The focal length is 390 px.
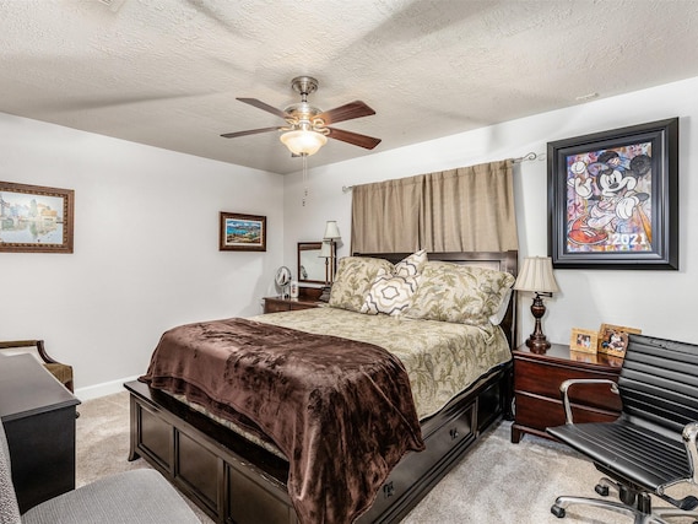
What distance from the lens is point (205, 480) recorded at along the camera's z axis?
1.96 metres

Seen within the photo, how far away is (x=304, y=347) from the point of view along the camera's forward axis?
2079 mm

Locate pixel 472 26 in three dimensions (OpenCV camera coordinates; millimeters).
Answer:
(638, -1219, 2025)

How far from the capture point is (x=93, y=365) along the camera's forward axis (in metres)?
3.62

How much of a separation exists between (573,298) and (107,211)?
14.0 feet

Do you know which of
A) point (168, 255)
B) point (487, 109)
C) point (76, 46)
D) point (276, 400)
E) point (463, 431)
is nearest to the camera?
point (276, 400)

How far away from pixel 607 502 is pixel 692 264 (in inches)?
67.0

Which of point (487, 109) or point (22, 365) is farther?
point (487, 109)

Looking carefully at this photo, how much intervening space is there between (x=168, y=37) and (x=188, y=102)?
89cm

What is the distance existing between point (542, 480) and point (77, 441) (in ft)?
10.3

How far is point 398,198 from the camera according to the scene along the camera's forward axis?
13.5 ft

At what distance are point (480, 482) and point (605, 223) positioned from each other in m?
2.06

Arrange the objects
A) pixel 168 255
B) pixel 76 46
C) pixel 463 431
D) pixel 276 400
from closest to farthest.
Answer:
pixel 276 400 < pixel 76 46 < pixel 463 431 < pixel 168 255

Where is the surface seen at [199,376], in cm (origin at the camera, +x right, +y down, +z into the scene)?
(-84, 64, 212)

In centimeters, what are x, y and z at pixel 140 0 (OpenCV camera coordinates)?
(-97, -121, 174)

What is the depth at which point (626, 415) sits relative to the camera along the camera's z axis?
2253 mm

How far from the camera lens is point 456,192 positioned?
3.72 m

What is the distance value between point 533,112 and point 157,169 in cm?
367

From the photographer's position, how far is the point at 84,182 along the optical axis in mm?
3540

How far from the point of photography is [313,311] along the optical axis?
3.55 m

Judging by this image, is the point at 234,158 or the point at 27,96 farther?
the point at 234,158

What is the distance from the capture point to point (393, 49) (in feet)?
7.27

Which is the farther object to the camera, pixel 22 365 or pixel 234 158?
pixel 234 158
